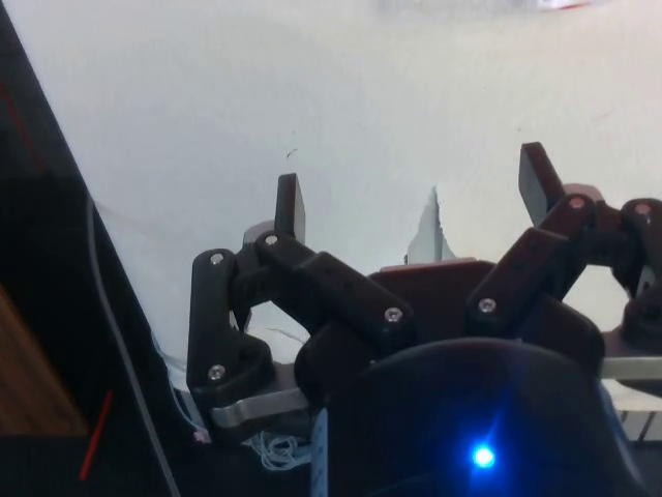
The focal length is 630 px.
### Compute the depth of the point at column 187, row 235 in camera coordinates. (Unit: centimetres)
~73.3 cm

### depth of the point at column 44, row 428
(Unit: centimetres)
~111.1 cm

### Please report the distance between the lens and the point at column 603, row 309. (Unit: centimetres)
~78.0 cm

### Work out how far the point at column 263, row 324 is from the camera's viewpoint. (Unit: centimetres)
~83.3 cm

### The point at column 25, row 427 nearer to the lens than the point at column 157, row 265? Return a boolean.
false

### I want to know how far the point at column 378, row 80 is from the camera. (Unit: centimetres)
~58.7 cm

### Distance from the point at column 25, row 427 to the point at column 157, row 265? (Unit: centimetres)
~55.0 cm

